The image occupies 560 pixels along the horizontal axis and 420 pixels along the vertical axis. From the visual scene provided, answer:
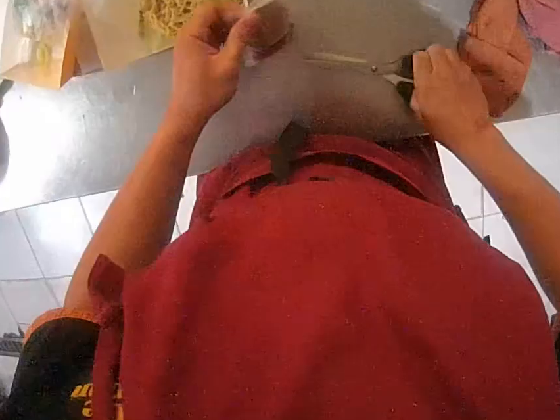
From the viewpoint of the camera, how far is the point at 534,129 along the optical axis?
1401 mm

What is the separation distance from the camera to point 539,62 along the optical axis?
1.529 ft

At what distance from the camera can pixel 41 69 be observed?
509 mm

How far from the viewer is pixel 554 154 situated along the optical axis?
1397 millimetres

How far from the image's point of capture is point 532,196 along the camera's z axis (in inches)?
14.56

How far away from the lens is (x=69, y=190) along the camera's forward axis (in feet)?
1.999

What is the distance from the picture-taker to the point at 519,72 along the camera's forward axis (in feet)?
1.520

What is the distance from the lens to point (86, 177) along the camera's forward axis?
0.589 metres
